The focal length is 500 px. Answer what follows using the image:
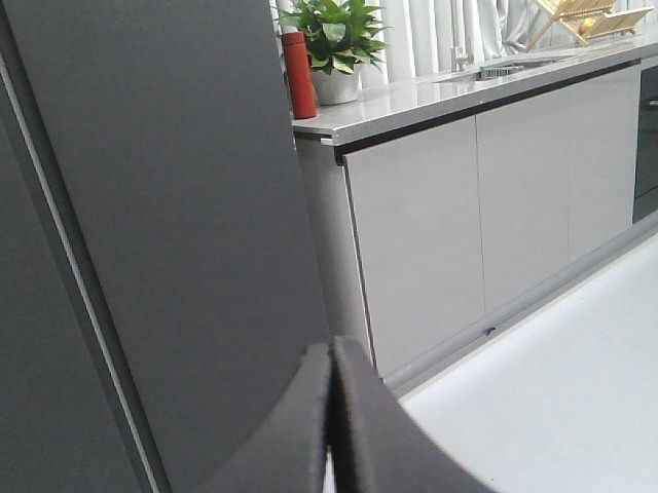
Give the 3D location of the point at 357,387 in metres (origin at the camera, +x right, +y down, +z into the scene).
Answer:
(0.004, 0.027, 0.090)

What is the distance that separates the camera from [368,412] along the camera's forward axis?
0.082 metres

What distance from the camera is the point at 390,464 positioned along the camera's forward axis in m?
0.068

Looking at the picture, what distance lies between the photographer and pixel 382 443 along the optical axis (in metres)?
0.073

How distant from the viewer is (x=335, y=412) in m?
0.093

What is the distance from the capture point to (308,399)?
3.39 inches

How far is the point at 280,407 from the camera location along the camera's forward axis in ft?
0.276

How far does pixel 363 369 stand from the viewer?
97 millimetres

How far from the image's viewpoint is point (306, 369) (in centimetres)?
9.7

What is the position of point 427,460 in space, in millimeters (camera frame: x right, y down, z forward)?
(13, 31, 69)

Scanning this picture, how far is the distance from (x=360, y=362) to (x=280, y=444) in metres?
0.030

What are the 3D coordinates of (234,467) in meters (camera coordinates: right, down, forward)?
(-0.013, 0.031, 0.067)

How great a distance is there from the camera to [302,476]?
6.5 cm
